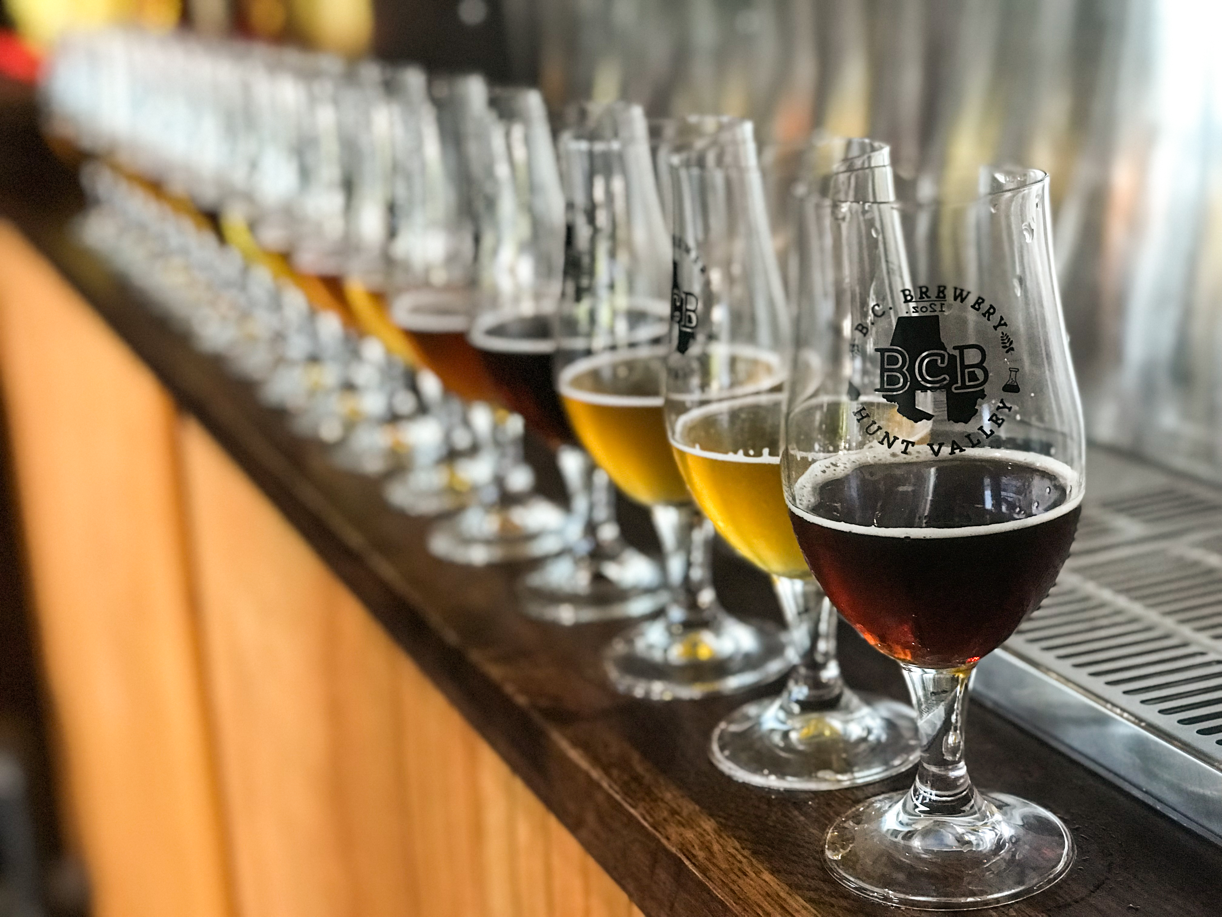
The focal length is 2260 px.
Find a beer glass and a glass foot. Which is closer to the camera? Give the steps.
Beer glass: at (934, 493), depth ≈ 51.1 cm
Glass foot: at (816, 742), depth ≈ 60.3 cm
Comparison: 51.1 < 60.3
Closer: beer glass
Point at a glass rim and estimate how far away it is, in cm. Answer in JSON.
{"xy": [941, 201], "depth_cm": 53.3}
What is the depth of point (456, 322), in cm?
80.6
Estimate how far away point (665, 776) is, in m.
0.602
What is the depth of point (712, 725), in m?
0.632
